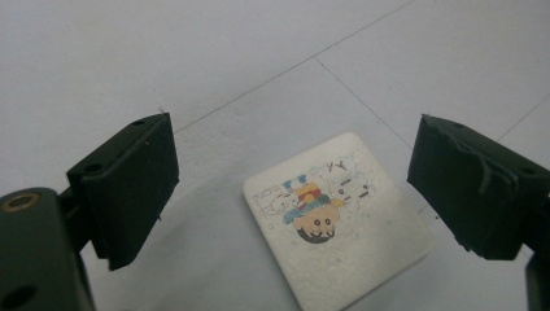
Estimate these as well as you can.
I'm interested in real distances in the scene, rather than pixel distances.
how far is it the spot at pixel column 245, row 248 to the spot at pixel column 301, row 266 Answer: 2.3 cm
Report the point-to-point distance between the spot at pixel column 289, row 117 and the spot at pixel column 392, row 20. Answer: 9.8 cm
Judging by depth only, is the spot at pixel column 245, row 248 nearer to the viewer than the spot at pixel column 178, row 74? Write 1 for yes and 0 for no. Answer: 1
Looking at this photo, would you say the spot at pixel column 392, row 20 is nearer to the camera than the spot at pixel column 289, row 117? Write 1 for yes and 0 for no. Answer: 0
